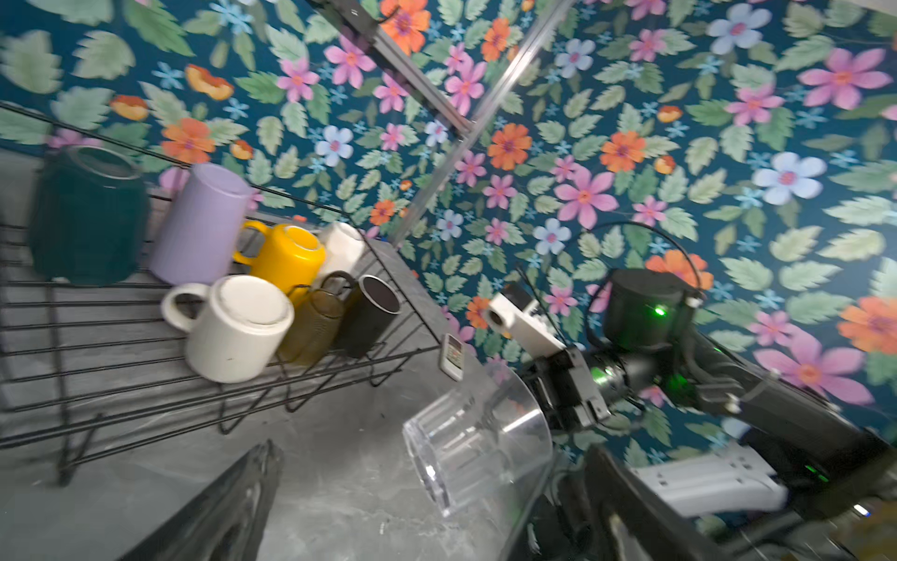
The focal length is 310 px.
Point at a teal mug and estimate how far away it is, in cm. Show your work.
Location: (91, 197)
Endpoints: (76, 284), (101, 147)
Span in pixels = sqrt((101 - 76)^2 + (284 - 147)^2) = 139 px
Physical span ≈ 12.9 cm
Depth = focal length * physical span / span in pixels = 310 * 12.9 / 139 = 28.8 cm
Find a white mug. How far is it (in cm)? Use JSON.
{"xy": [238, 328], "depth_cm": 30.3}
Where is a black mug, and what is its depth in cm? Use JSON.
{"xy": [372, 302], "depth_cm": 44.5}
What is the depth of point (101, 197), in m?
0.282
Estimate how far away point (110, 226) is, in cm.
29.9
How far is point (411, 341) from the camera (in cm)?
68.2
